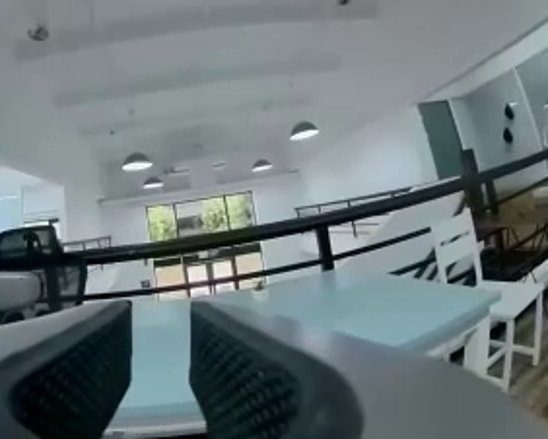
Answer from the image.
[request] Which sits in front relative to the camera, the surface at [193, 111] or the surface at [201, 135]?
[reply] The surface at [193, 111].
[request] Let me know the depth of the surface at [92, 67]. A rough figure will do.
[reply] 338 centimeters.
[request] Give me the depth of the surface at [179, 406]. A rough figure will do.
[reply] 51 centimeters.
[request] Which is farther out, the surface at [395, 276] or the surface at [96, 125]?
[reply] The surface at [96, 125].
[request] What's the depth of the surface at [276, 307] in this frame? A rough figure will do.
[reply] 105 centimeters.
[request] The surface at [179, 406] from the surface at [92, 67], distance? A rough figure will do.
[reply] 459 centimeters.
